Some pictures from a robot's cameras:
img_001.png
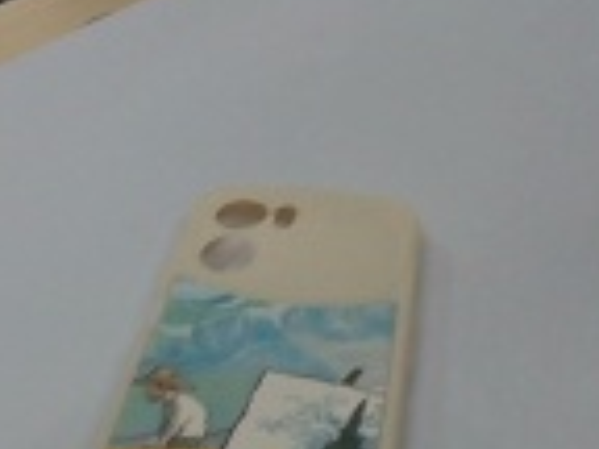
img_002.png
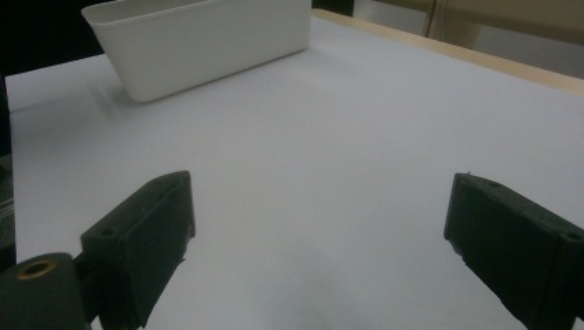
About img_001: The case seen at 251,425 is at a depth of 25 cm.
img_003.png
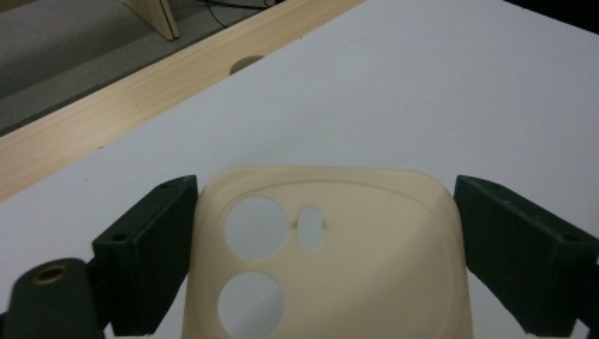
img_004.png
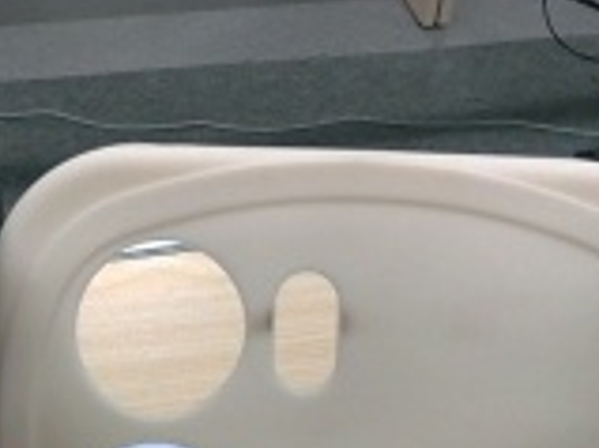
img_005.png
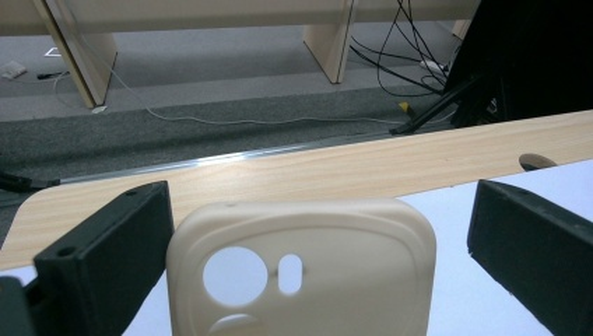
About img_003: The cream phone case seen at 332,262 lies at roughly 9 cm from the camera.
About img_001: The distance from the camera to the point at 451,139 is 39 cm.
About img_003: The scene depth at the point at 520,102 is 25 cm.
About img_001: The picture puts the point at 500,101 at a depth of 41 cm.
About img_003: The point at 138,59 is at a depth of 139 cm.
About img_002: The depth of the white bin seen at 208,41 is 36 cm.
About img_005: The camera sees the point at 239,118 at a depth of 141 cm.
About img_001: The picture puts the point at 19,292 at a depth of 32 cm.
